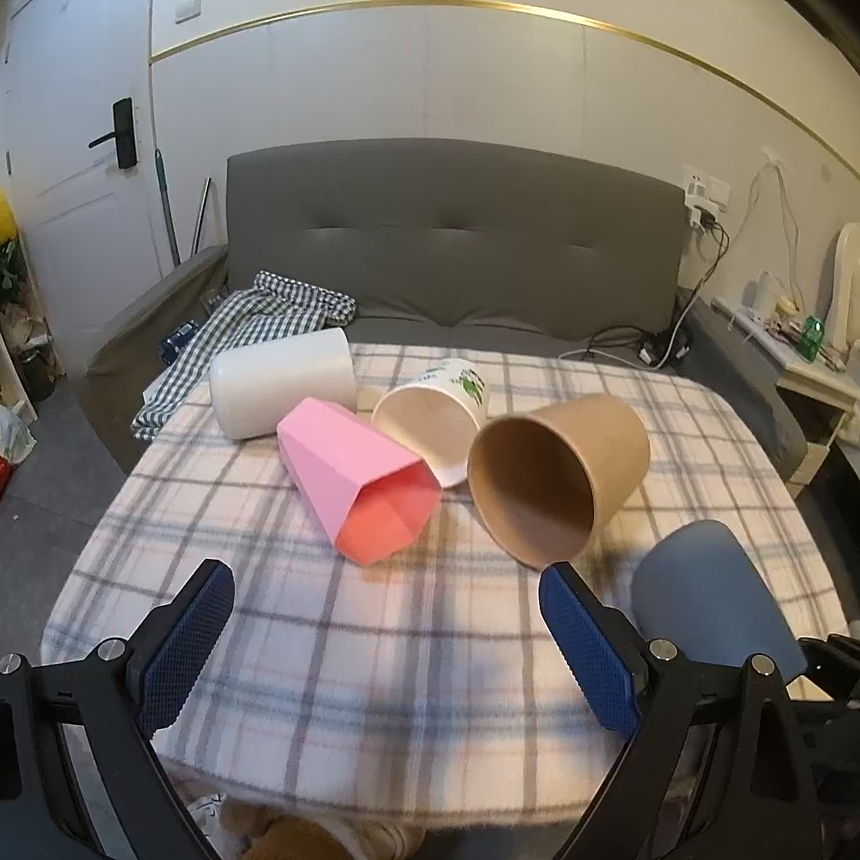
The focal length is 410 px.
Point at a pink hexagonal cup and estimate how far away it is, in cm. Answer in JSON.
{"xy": [380, 520], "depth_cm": 24.4}
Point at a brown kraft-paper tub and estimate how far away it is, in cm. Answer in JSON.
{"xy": [552, 473], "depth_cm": 26.4}
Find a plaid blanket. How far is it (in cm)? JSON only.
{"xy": [413, 688], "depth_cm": 16.9}
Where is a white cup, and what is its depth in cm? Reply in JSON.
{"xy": [434, 413], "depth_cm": 24.5}
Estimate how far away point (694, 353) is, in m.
0.724
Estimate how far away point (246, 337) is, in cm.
76.2
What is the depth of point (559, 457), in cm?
26.9
